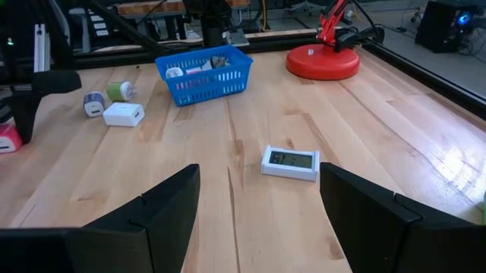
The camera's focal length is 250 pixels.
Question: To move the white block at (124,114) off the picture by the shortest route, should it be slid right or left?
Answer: left

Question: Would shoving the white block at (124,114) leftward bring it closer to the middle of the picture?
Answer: no

